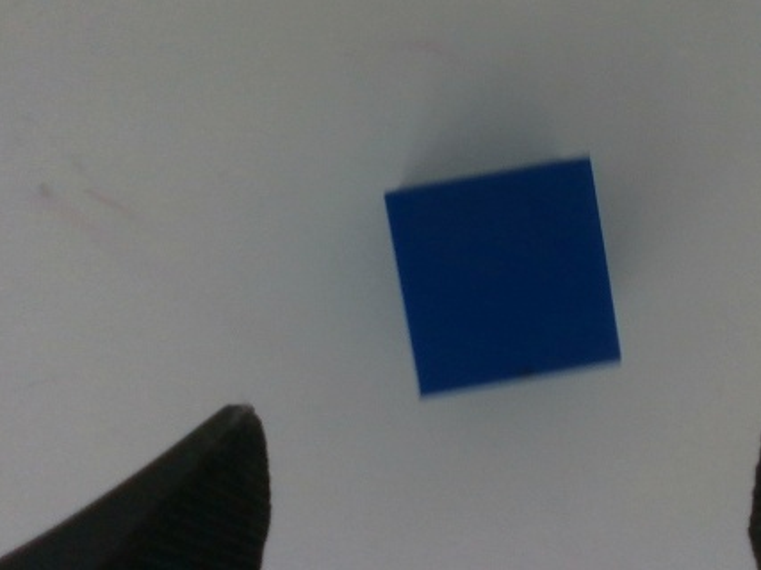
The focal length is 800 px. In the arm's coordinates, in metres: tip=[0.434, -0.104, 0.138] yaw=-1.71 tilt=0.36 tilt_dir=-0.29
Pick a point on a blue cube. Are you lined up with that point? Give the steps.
Blue cube: pixel (503, 273)
Going straight down, the gripper lands at: (478, 388)
Offset right in the picture ≈ 0.005 m
Offset up in the picture ≈ 0.028 m
Picture right, in the arm's axes = (cos(yaw), sin(yaw)) = (cos(-1.71), sin(-1.71)) = (-0.139, -0.990)
Picture up, in the arm's axes = (-sin(yaw), cos(yaw)) = (0.990, -0.139)
Move = offset right × picture right + offset up × picture up = 0.005 × (-0.139, -0.990) + 0.028 × (0.990, -0.139) = (0.027, -0.009) m
New position = tip + move = (0.434, -0.104) + (0.027, -0.009) = (0.461, -0.113) m
Distance to move = √(0.027² + (-0.009)²) = 0.028 m
Lined up (within 0.02 m)? 0.028 ≥ 0.02, so no
